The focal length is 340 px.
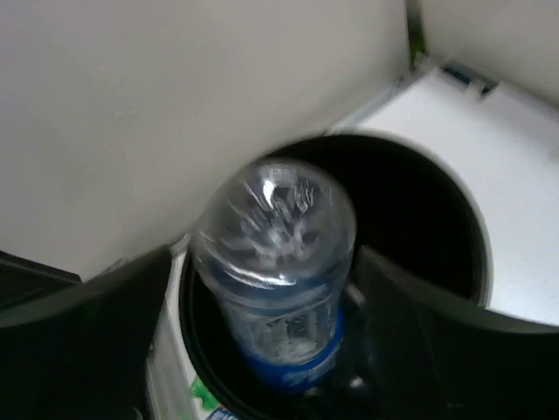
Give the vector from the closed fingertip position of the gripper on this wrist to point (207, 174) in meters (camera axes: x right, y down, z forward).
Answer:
(-0.134, -0.096, 0.517)

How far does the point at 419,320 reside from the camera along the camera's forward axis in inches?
3.39

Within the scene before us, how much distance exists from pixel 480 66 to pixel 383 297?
630 mm

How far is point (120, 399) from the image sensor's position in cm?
10.3

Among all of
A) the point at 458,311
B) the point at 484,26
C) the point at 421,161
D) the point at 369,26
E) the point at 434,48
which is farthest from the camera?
the point at 434,48

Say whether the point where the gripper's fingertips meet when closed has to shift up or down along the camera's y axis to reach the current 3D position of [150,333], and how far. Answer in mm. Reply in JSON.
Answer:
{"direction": "down", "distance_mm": 27}

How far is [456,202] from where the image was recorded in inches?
9.31

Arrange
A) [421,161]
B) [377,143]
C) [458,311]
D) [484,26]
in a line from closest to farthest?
[458,311]
[421,161]
[377,143]
[484,26]

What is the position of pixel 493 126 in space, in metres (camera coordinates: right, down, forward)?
(0.334, -0.139, 0.529)

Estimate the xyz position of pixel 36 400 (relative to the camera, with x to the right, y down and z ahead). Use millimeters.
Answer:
(-50, 38, 70)

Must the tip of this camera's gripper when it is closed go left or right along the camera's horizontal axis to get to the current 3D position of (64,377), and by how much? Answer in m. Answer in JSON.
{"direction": "left", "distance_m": 0.042}

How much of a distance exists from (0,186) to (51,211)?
0.274 feet

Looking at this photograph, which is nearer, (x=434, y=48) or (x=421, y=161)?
(x=421, y=161)

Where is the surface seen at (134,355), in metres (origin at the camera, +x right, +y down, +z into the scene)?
(-0.048, 0.047, 0.113)

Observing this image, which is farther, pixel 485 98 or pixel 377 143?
pixel 485 98

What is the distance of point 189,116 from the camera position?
566mm

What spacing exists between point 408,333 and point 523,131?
21.65 inches

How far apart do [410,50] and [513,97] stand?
0.776ft

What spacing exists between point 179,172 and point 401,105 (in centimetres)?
42.7

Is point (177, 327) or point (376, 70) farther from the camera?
point (376, 70)

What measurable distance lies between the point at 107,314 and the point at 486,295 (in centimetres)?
20.1

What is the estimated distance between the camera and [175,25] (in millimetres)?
465

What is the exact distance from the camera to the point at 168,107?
1.764ft

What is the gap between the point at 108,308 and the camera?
3.75 inches

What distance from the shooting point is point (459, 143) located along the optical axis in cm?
54.0

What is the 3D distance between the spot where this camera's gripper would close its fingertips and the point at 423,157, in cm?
16.7

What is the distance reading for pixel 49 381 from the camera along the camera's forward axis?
0.235 feet
